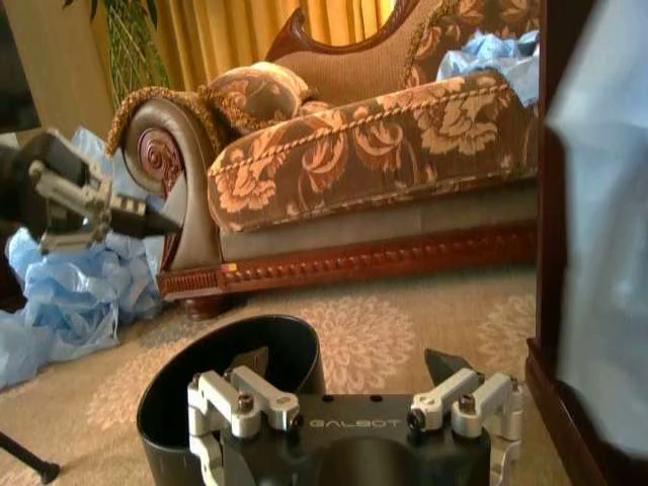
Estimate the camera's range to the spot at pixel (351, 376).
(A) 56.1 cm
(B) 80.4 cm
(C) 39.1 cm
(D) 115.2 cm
(B)
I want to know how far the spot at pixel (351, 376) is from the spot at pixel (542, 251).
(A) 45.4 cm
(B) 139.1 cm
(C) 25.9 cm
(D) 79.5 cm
(A)
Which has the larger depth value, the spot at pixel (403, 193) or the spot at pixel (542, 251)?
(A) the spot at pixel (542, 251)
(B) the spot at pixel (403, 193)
(B)
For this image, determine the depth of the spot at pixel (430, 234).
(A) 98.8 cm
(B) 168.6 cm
(A)
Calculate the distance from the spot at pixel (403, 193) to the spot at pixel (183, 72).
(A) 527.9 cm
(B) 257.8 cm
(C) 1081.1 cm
(B)
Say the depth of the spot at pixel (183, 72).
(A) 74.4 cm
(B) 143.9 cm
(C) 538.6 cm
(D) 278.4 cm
(D)
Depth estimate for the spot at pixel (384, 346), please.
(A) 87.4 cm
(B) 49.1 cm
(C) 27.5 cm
(A)
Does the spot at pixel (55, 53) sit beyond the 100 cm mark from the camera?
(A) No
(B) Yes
(B)
